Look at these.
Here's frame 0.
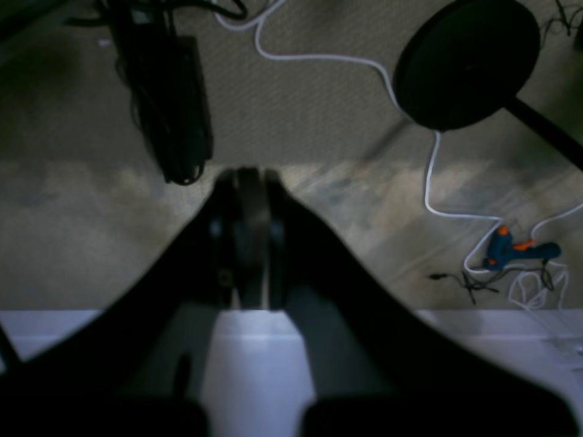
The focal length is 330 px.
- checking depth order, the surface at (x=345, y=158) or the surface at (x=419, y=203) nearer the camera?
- Of the surface at (x=345, y=158) and the surface at (x=419, y=203), nearest the camera position is the surface at (x=345, y=158).
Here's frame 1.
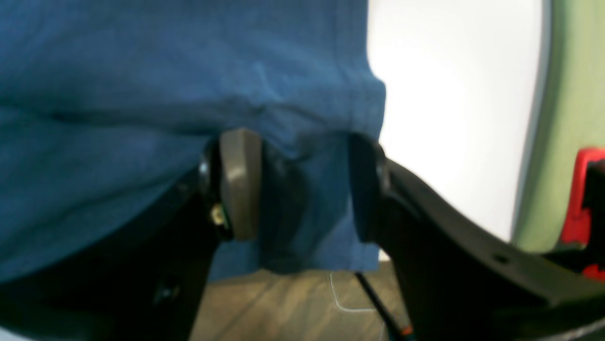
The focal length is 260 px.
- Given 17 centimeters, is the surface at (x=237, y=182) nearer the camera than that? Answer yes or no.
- Yes
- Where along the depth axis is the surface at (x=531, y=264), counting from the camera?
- The camera sees the surface at (x=531, y=264) at a depth of 5 centimeters.
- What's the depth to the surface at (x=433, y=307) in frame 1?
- From the lens, the surface at (x=433, y=307) in frame 1 is about 7 centimeters away.
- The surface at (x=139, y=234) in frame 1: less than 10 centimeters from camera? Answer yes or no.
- Yes
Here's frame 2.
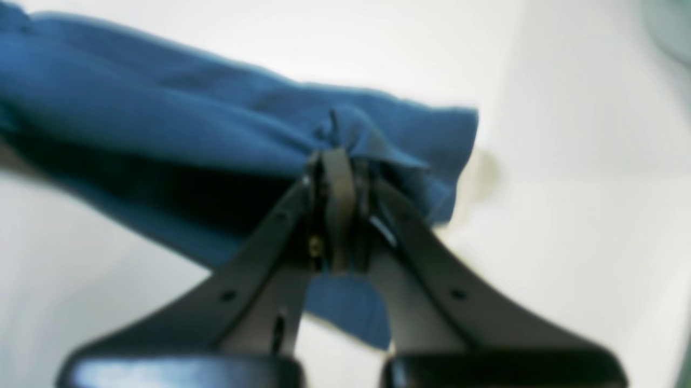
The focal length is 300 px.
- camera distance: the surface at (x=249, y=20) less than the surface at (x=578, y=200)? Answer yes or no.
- No
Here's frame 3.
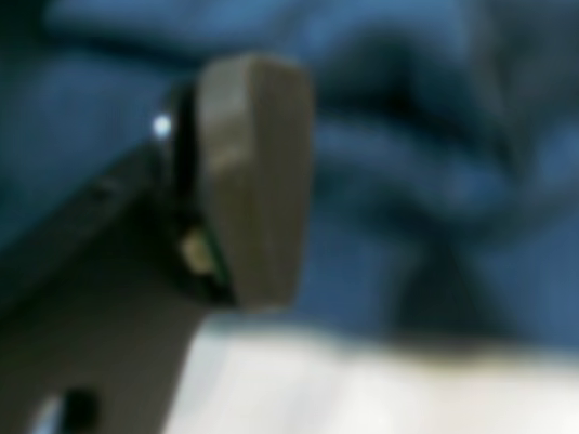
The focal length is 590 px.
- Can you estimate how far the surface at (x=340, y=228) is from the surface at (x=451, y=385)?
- distance from the surface at (x=451, y=385) to the surface at (x=340, y=228) is roughly 5 centimeters
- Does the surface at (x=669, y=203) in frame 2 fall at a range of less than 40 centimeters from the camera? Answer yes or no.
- Yes
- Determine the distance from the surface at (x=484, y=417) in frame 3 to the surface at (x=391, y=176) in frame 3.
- The Euclidean distance from the surface at (x=484, y=417) in frame 3 to the surface at (x=391, y=176) in frame 3 measures 7 centimeters.
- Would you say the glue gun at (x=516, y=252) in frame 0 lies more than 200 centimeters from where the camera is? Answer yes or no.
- No
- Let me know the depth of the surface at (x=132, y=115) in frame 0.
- The surface at (x=132, y=115) in frame 0 has a depth from the camera of 60 centimeters.
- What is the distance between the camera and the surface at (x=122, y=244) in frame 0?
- The distance between the lens and the surface at (x=122, y=244) in frame 0 is 83 centimeters.
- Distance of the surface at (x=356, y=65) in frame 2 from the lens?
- The depth of the surface at (x=356, y=65) in frame 2 is 25 centimeters.
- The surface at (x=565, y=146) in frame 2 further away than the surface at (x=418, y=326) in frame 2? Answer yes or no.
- Yes
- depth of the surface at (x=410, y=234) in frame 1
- The image puts the surface at (x=410, y=234) in frame 1 at a depth of 8 centimeters.
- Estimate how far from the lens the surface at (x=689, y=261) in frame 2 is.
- The surface at (x=689, y=261) in frame 2 appears at a camera distance of 18 centimeters.
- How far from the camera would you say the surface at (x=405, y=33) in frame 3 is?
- The estimated depth of the surface at (x=405, y=33) in frame 3 from the camera is 14 centimeters.
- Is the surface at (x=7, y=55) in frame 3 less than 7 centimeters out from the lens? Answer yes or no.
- No
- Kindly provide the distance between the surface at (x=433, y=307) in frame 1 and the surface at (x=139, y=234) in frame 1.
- Measured in 3D, the distance from the surface at (x=433, y=307) in frame 1 to the surface at (x=139, y=234) in frame 1 is 8 centimeters.
